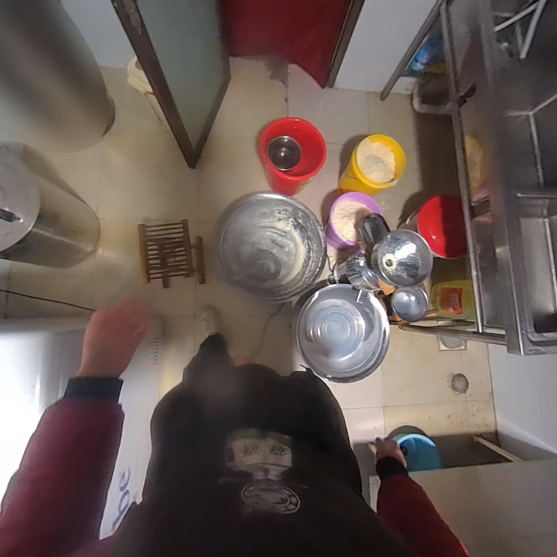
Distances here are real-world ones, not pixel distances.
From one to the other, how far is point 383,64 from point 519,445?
8.276 ft

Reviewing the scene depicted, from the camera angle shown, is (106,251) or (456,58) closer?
(456,58)

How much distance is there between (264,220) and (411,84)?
1.44m

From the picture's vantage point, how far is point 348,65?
5.189 feet

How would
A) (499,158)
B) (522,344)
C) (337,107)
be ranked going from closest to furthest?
(522,344) → (499,158) → (337,107)

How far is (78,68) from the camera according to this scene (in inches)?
50.05

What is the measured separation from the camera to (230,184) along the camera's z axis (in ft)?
5.50

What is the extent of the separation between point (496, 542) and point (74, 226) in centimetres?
260.8

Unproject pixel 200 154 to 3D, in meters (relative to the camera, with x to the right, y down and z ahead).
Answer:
(-0.514, -0.814, 1.567)

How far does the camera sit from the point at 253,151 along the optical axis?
1685 mm

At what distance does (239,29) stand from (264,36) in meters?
0.17

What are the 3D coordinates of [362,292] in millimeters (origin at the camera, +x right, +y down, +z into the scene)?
(457, 77, 1307)

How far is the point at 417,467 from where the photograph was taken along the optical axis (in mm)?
1420

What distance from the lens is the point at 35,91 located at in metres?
1.22

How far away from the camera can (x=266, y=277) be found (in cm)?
154.6

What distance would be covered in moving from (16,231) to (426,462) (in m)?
2.38

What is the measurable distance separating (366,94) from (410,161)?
59.1cm

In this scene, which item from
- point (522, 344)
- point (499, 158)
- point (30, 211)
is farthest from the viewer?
point (499, 158)

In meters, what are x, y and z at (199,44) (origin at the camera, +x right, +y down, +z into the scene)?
(-0.417, -1.234, 1.259)

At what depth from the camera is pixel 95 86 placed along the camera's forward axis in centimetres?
135.4

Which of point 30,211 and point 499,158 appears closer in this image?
point 30,211

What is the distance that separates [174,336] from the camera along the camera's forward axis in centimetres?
145.8

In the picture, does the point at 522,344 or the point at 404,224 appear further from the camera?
the point at 404,224
